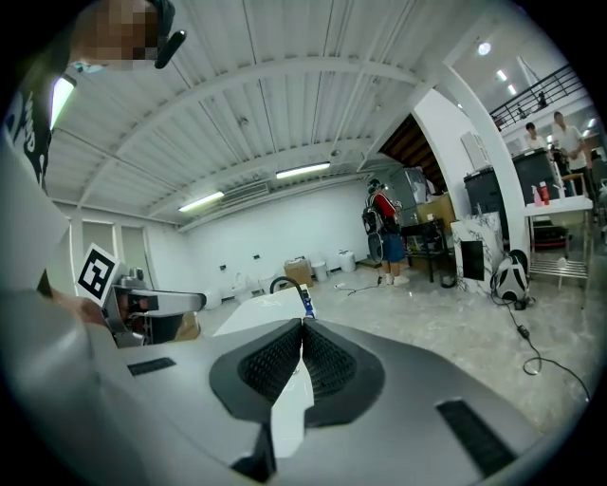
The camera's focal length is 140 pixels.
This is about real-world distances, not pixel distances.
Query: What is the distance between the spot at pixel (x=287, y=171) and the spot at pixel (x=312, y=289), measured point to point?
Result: 2.57 meters.
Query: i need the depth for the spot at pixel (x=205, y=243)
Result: 3.83 meters.
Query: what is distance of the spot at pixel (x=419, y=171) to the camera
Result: 2.42 meters.
